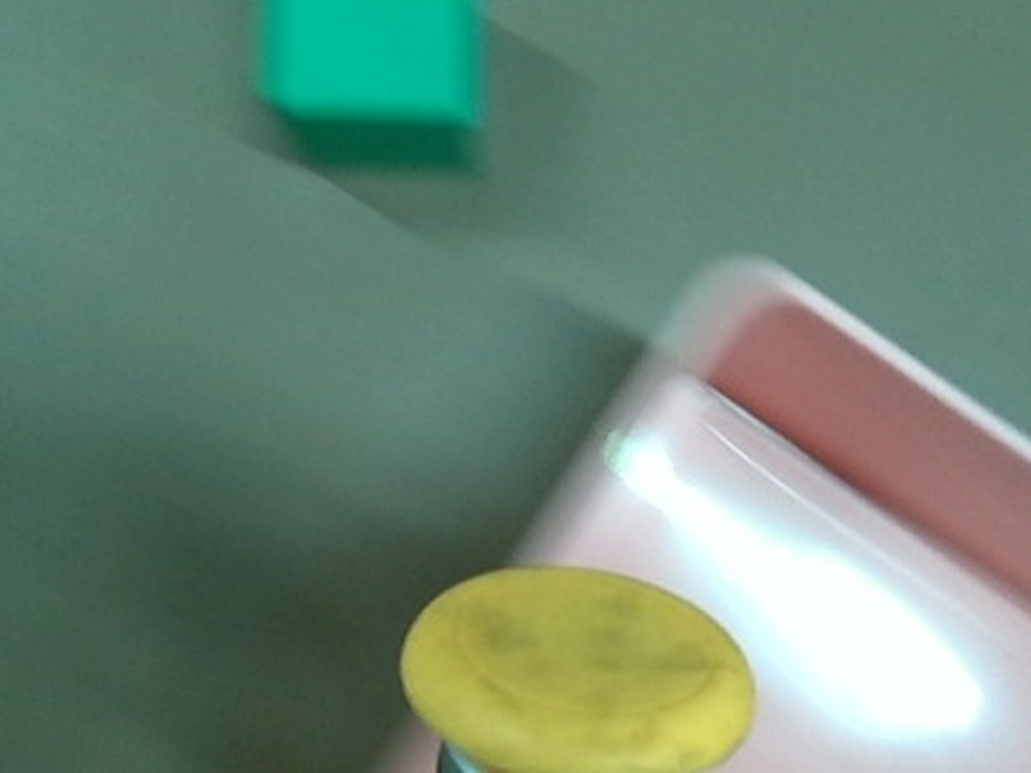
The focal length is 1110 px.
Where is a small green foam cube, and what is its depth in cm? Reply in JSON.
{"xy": [370, 41], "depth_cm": 27.2}
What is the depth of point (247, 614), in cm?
31.5
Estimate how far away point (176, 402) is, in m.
0.315
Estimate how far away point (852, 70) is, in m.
0.331
